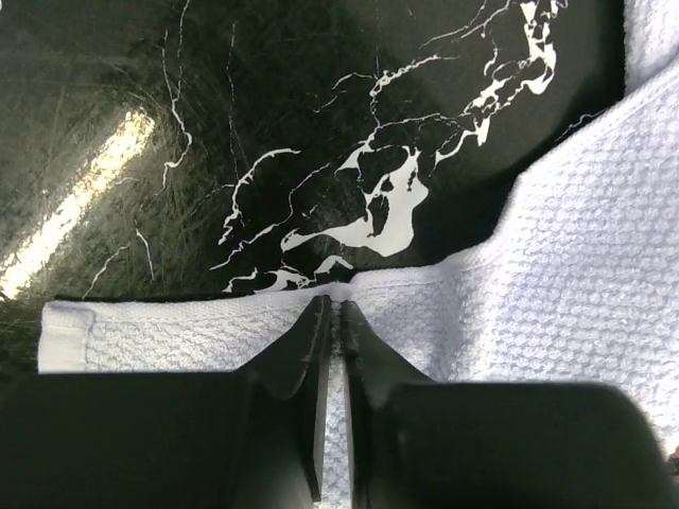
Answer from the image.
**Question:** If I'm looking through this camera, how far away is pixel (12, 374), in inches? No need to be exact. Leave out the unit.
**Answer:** 5

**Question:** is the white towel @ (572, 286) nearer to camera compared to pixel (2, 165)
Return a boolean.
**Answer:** False

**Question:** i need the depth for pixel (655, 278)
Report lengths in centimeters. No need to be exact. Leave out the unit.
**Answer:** 14

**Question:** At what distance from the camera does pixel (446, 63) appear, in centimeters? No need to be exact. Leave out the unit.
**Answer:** 14

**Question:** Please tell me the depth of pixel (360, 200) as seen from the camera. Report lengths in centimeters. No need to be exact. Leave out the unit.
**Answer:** 15

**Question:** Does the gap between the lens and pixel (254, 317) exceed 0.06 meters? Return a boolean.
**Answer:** True

